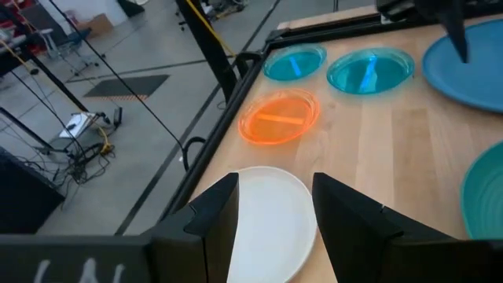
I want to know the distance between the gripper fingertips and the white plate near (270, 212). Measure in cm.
25.9
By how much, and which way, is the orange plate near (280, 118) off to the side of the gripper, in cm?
right 4.0
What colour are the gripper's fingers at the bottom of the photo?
Black
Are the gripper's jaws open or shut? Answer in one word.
Open
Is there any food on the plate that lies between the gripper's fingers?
No, that plate is empty.
